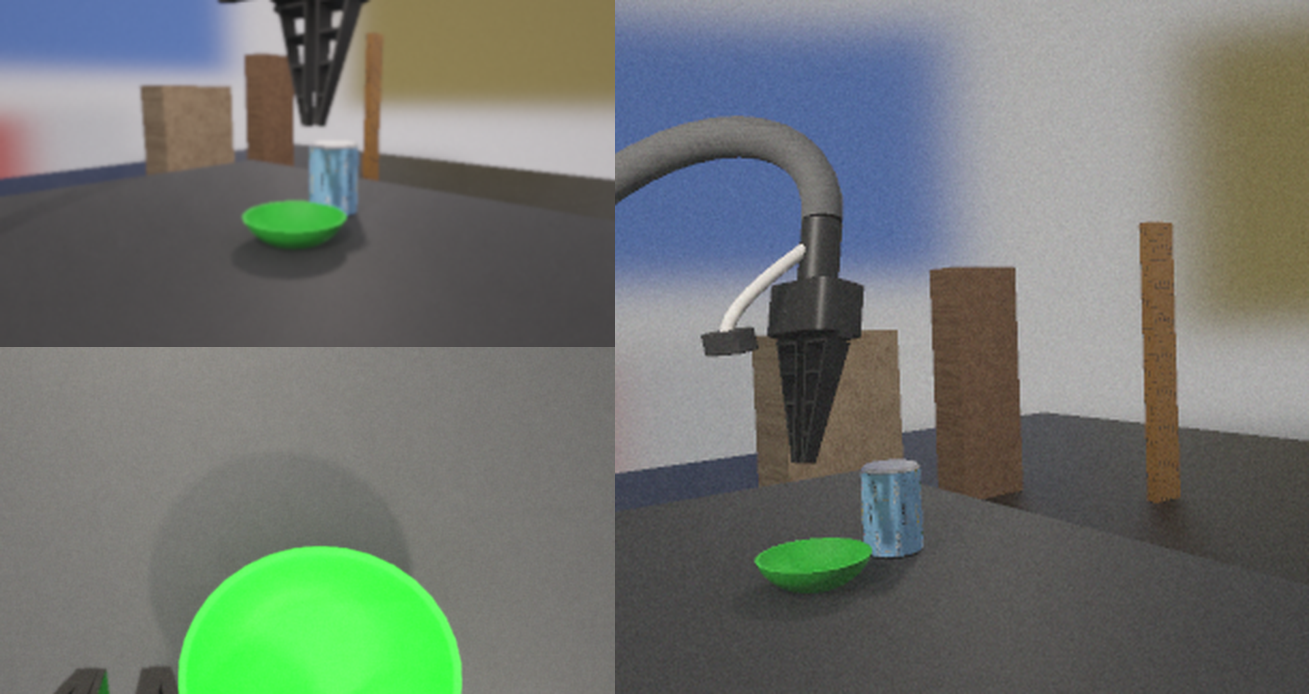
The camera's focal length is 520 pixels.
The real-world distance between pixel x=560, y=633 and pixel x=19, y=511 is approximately 281 millimeters.
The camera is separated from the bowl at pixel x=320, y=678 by 272 millimeters.
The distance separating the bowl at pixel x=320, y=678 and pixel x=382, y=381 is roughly 151 millimeters.
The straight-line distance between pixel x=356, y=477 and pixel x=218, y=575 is 85 millimeters.
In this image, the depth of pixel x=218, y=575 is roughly 265 millimeters.
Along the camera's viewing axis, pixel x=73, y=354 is 244 millimeters out.
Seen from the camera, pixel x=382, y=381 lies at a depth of 259 millimeters.
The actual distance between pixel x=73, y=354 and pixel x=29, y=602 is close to 129 millimeters.
